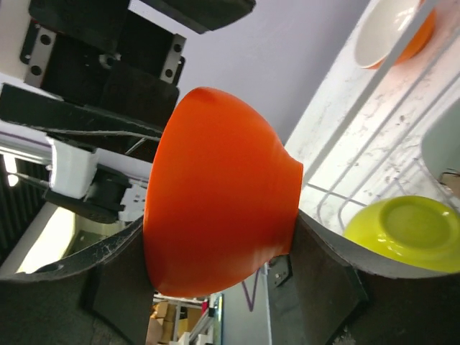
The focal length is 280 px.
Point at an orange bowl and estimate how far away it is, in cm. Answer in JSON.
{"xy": [226, 181], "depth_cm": 11.1}
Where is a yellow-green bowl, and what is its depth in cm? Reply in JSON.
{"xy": [412, 230], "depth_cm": 19.7}
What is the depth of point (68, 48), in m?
0.182
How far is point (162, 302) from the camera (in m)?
3.680
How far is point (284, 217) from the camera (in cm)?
12.2
